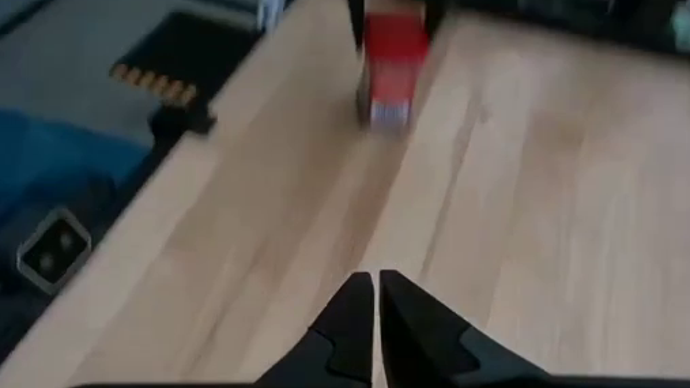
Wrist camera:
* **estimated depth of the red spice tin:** 13.1 inches.
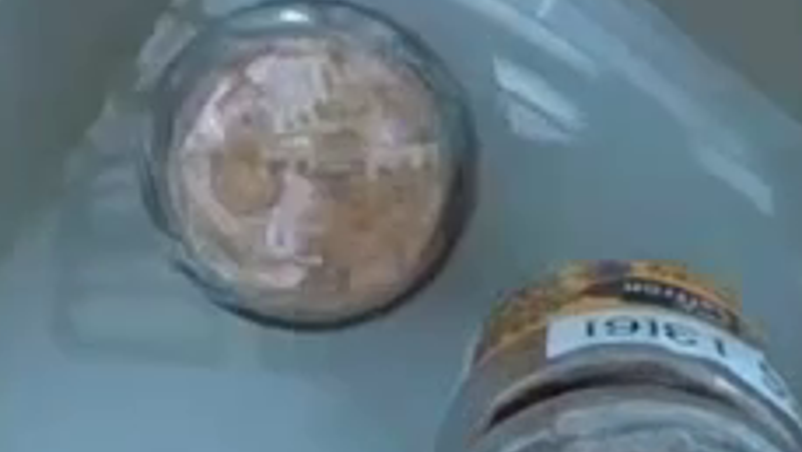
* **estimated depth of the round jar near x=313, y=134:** 4.9 inches.
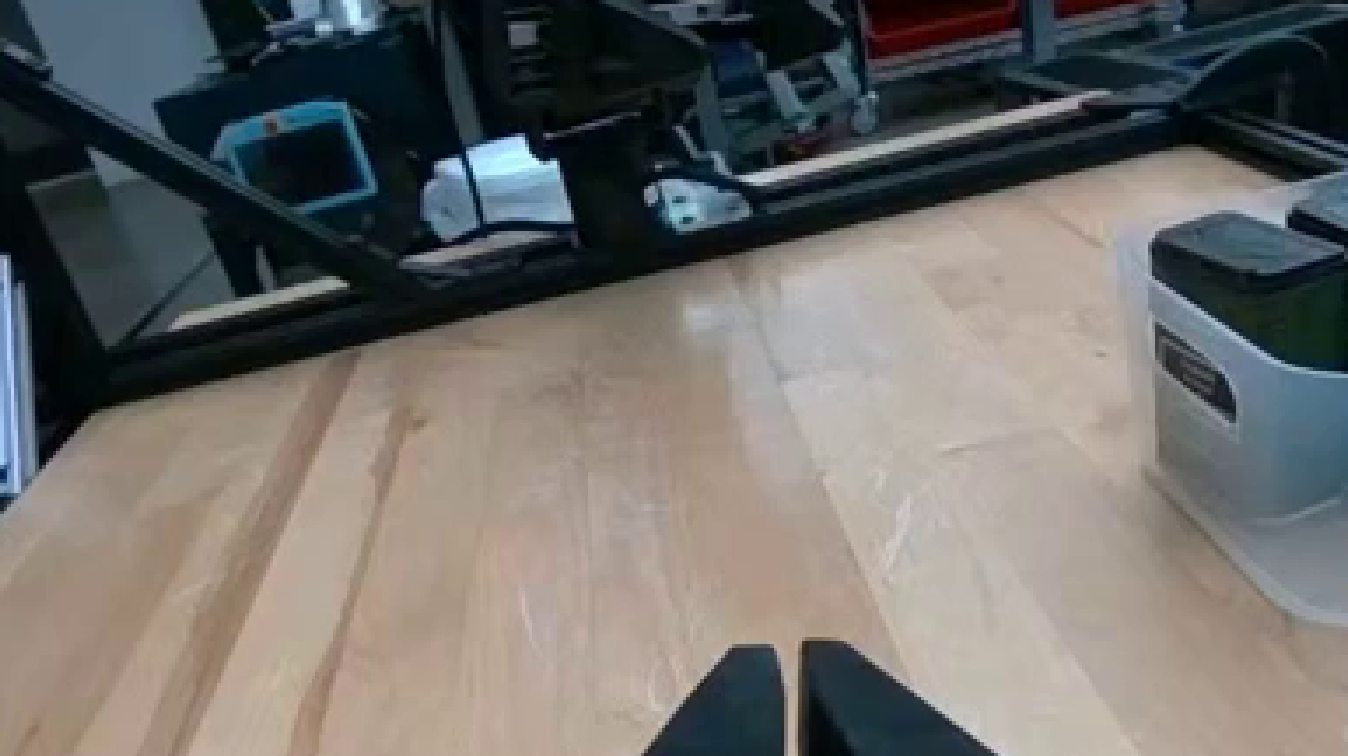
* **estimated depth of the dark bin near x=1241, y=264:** 12.8 inches.
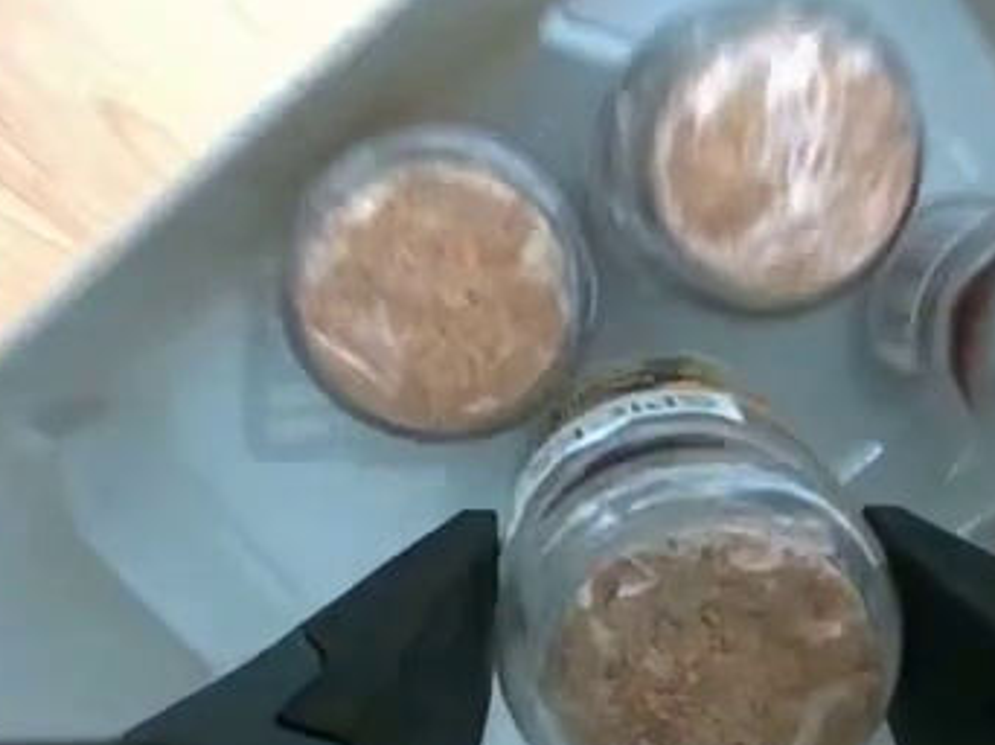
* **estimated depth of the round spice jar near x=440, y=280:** 4.1 inches.
